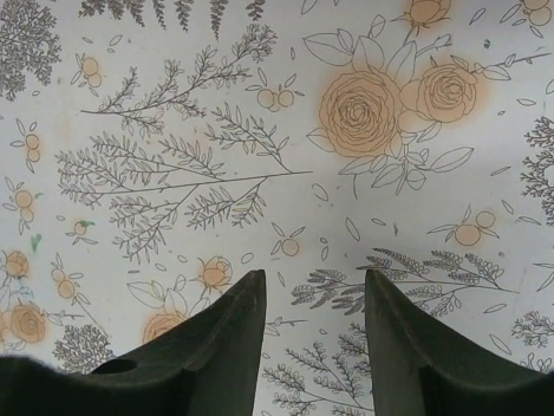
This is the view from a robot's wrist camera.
### In this picture, how far from the camera is the surface at 269,18? Tell me briefly.
I'd estimate 23.0 cm.

### In this picture, how far from the camera is the surface at 331,261? Tell me briefly.
I'd estimate 23.8 cm.

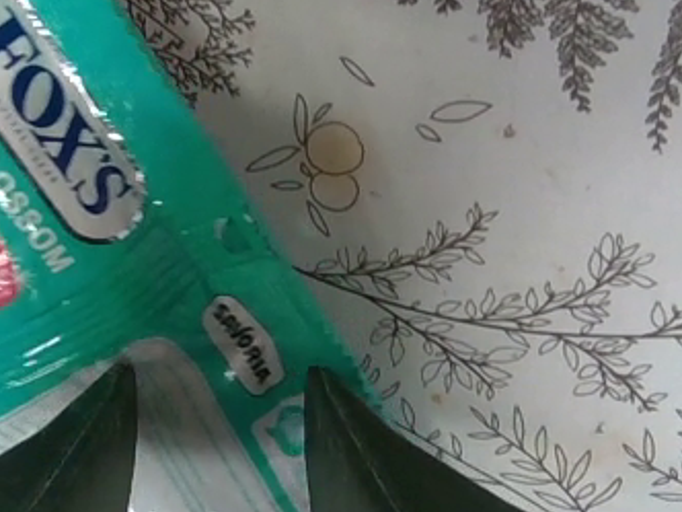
### In this picture, how far from the camera is the surface at 364,471? Tell me briefly.
I'd estimate 9.4 cm.

### In this picture, how far from the camera is the surface at 609,323? Tell me briefly.
I'd estimate 14.8 cm.

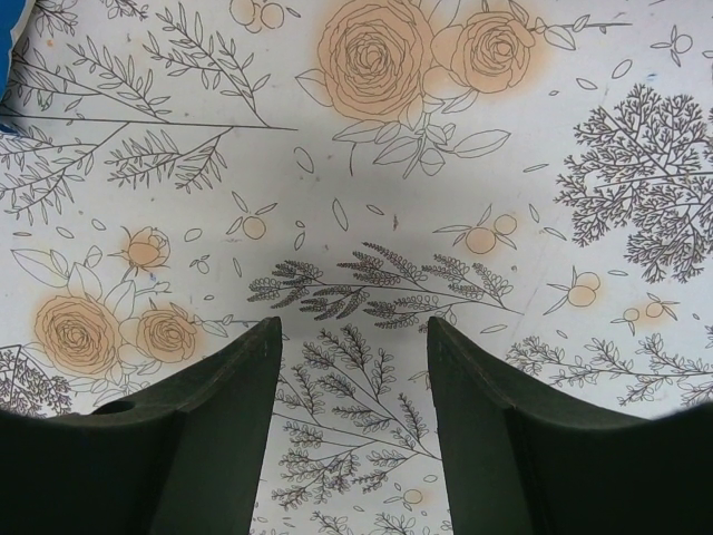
### In this picture, how far from the camera is the surface at 499,336? Tell me briefly.
I'd estimate 18.2 cm.

### In this picture, how far from the camera is the surface at 64,86? Tell me briefly.
I'd estimate 16.1 cm.

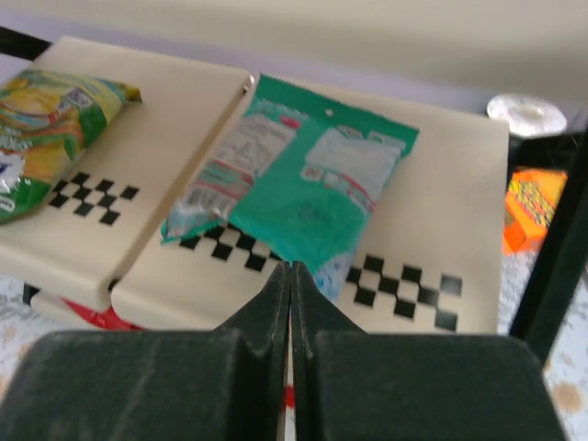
### In this picture, how far from the camera is the surface at 189,292? Tell me briefly.
I'd estimate 22.3 cm.

### In this picture, how far from the camera is the surface at 483,246? Tell me briefly.
I'd estimate 23.7 cm.

